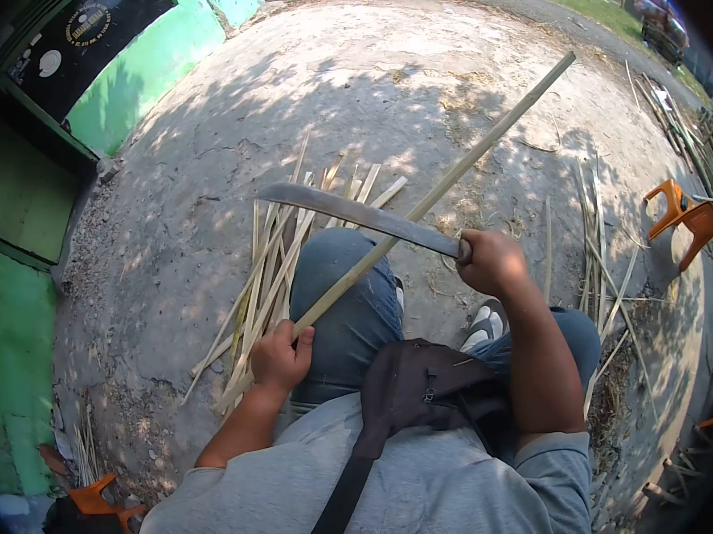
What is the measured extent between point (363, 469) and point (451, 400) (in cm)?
14.5

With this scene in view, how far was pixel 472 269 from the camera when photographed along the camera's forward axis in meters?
0.360

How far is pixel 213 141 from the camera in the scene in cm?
107.7

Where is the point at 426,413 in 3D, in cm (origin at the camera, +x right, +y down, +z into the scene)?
(7.8, 15.9, 26.0)

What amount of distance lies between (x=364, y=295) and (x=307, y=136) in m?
0.829

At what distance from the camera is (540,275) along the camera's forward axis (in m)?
0.748

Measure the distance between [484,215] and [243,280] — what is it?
32.58 inches

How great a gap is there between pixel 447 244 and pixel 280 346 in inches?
11.24

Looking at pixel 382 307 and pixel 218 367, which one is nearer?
pixel 382 307

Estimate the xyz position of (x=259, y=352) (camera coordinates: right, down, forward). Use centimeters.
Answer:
(-14.8, 13.1, 38.6)

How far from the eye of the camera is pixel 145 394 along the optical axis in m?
0.749

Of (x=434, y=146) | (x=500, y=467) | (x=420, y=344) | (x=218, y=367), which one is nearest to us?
(x=500, y=467)

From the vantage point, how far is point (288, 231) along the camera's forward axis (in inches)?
33.45

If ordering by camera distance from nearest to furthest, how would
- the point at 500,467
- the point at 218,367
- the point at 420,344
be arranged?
the point at 500,467 < the point at 420,344 < the point at 218,367

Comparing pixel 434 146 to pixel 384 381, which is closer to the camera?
pixel 384 381

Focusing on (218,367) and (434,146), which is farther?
(434,146)

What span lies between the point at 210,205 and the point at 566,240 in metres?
1.349

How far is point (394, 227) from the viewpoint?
1.182 feet

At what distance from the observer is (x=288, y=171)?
0.970 m

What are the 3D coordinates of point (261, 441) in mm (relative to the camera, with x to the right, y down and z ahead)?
(-137, 255, 323)

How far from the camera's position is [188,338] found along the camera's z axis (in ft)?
2.591

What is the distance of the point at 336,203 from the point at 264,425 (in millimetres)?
334

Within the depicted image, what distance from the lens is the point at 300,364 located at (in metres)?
0.388
